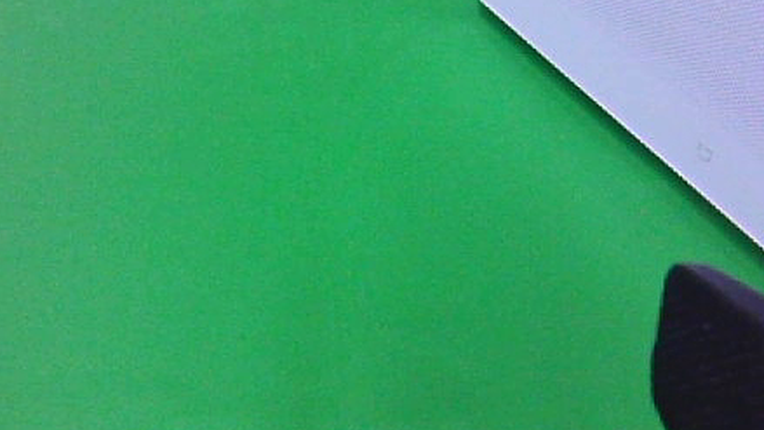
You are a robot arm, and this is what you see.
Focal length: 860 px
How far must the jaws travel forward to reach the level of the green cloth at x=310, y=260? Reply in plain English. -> The green cloth at x=310, y=260 is 27.2 cm ahead.
